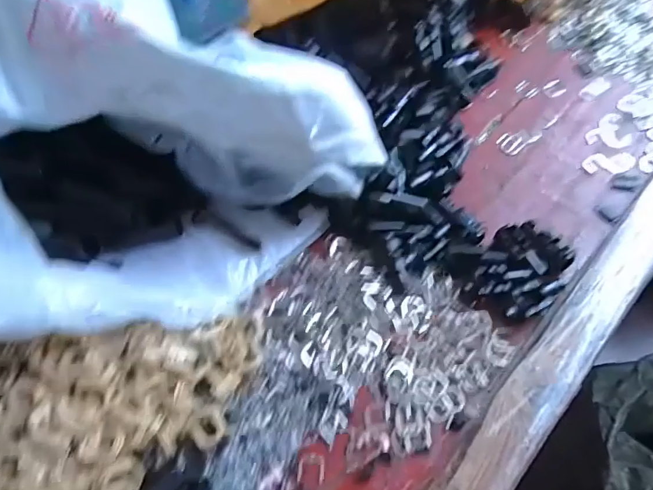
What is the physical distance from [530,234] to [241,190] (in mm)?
267

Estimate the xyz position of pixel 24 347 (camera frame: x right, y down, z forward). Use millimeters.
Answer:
(-202, 69, 320)

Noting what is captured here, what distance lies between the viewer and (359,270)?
413 millimetres

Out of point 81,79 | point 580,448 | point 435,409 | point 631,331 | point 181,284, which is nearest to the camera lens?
point 81,79

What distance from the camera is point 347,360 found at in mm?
379

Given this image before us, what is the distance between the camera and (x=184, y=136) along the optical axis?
0.379 metres

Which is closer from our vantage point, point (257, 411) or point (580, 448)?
point (257, 411)

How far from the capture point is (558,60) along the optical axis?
1.787 ft

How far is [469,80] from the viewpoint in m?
0.500

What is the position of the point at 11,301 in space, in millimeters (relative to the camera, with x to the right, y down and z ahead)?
(-196, 35, 297)

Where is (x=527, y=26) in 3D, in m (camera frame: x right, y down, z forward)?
(0.254, -0.275, 0.565)

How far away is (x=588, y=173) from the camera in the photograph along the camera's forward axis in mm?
462

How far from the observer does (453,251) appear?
41.3 centimetres

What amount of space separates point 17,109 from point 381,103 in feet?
1.001

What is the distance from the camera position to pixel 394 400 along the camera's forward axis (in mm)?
363

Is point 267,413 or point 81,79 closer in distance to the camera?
point 81,79

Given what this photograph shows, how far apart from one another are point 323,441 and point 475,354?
14.1cm

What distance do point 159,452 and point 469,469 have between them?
219mm

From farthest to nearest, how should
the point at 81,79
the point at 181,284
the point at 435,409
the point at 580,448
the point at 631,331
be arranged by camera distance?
1. the point at 631,331
2. the point at 580,448
3. the point at 181,284
4. the point at 435,409
5. the point at 81,79

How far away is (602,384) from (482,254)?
33.9 centimetres

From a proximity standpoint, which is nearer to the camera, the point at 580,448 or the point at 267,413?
the point at 267,413

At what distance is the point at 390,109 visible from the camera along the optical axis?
465mm

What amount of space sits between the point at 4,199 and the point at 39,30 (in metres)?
0.129
